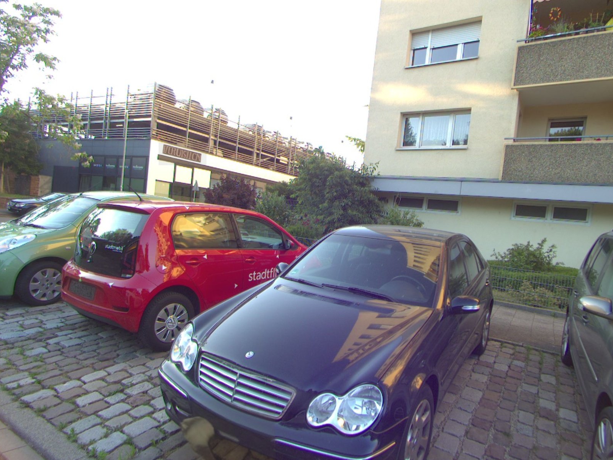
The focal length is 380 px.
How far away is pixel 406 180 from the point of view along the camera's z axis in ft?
40.3

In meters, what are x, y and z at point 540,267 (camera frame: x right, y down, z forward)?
(5.72, 0.89, 8.90)

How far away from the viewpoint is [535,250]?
8.80 metres

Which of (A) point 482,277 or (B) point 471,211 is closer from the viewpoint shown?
(A) point 482,277

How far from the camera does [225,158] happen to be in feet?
111

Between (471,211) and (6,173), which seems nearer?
(471,211)

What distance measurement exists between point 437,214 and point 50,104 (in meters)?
23.2

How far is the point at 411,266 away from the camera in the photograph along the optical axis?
4.78m

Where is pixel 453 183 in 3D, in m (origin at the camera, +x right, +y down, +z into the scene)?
(4.51, -1.37, 11.36)

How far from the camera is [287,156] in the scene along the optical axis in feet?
135

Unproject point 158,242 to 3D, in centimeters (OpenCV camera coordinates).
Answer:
(-148, 12, 388)

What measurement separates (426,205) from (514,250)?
3950mm

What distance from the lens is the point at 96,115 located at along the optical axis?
3467cm

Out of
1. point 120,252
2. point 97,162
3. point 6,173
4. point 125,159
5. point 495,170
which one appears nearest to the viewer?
point 120,252

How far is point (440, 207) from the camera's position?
12.4m

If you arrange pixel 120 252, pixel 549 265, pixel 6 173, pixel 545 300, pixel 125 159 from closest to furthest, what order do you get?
pixel 120 252 → pixel 545 300 → pixel 549 265 → pixel 125 159 → pixel 6 173

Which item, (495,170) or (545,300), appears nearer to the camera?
(545,300)

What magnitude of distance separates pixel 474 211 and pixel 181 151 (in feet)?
81.2

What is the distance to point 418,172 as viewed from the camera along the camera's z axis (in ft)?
42.0

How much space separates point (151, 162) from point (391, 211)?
75.3 ft

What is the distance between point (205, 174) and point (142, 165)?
514cm

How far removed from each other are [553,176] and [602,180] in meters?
1.12

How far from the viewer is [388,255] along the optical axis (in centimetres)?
340
